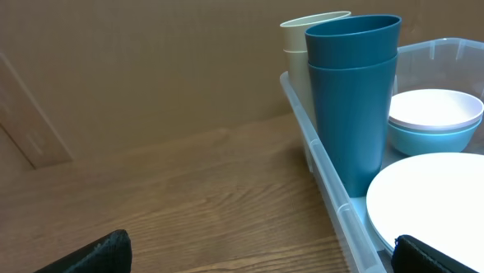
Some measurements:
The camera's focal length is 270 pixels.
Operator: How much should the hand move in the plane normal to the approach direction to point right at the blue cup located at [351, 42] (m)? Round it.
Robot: In the gripper frame, pointing the fingers straight at the blue cup located at [351, 42] calls for a shift of 0.08m right and 0.05m up.
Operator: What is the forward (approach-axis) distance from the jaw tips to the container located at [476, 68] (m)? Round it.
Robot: The axial distance from the jaws to the container located at [476, 68] is 0.31m.
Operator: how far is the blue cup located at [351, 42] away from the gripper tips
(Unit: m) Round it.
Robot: Distance from the claw tips to the blue cup located at [351, 42] is estimated at 0.20m.
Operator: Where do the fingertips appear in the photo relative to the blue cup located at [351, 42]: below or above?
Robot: The fingertips appear below the blue cup located at [351, 42] in the photo.
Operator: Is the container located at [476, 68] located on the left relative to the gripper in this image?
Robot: No.
